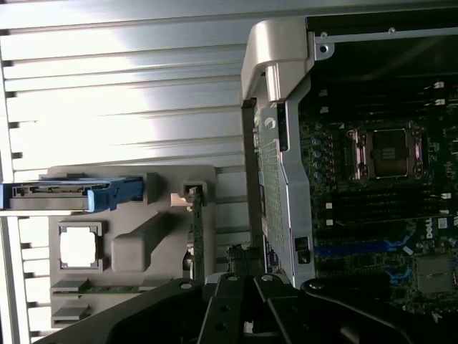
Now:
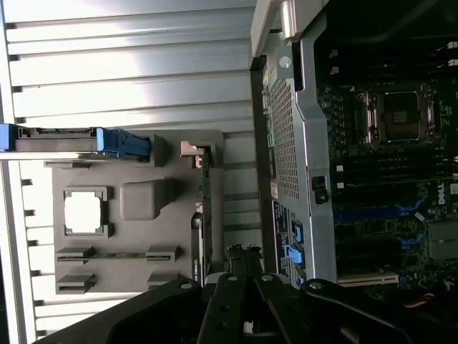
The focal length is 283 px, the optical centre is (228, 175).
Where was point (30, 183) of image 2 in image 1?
[27, 217]
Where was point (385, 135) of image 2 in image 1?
[374, 172]
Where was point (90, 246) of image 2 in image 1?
[85, 279]
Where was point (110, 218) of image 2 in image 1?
[105, 252]
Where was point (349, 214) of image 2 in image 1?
[339, 249]
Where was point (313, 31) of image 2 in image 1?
[298, 94]
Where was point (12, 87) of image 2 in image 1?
[9, 123]
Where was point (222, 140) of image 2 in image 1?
[215, 176]
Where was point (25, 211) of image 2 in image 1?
[21, 244]
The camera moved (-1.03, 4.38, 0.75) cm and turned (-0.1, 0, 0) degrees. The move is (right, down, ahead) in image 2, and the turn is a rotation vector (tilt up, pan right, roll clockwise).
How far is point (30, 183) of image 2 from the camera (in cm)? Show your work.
In image 1: (27, 217)
Lens distortion: small
Without the rotation = (27, 217) rotated by (0.1, 0, 0) degrees = (27, 216)
Parallax in y = 216 - 183 = 33 px
Pixels from centre = 216 - 175 = 41 px
Depth = (focal length * move down - pixels from centre * move ahead) / parallax = (283 * 4.38 - 41 * 0.75) / 33 = (1239.54 - 30.75) / 33 = 1208.79 / 33 = 36.6 cm
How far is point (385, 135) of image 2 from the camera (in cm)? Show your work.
In image 1: (374, 172)
Lens distortion: small
Without the rotation = (374, 172) rotated by (0.1, 0, 0) degrees = (374, 172)
Parallax in y = 172 - 135 = 37 px
Pixels from centre = 172 - 175 = -3 px
Depth = (focal length * move down - pixels from centre * move ahead) / parallax = (283 * 4.38 - (-3) * 0.75) / 37 = (1239.54 - (-2.25)) / 37 = 1241.79 / 37 = 33.6 cm
